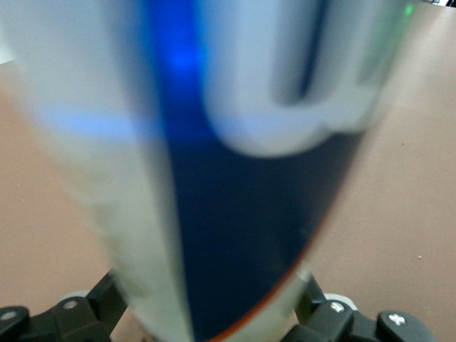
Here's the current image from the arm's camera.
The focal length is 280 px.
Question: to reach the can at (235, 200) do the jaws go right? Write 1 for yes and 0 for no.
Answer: 1

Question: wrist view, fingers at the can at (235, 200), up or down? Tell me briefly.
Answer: Shift up.

